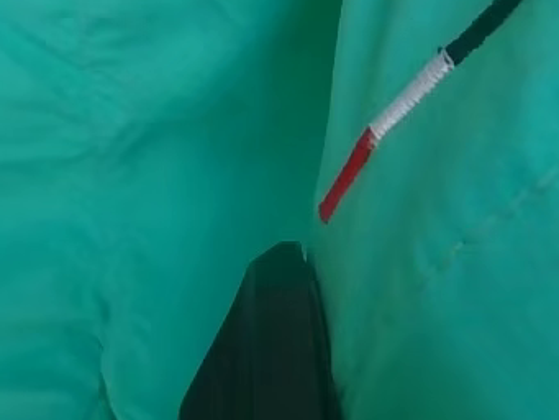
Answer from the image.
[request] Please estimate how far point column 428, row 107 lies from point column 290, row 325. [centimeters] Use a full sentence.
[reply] The Euclidean distance from point column 428, row 107 to point column 290, row 325 measures 2.8 cm.
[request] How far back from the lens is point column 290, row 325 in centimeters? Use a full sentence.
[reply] Measured from the camera, point column 290, row 325 is 6.8 cm away.
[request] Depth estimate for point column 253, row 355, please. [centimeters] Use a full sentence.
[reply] The distance from the camera to point column 253, row 355 is 6.6 cm.
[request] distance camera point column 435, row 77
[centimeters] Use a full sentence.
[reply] The camera sees point column 435, row 77 at a depth of 7.1 cm.
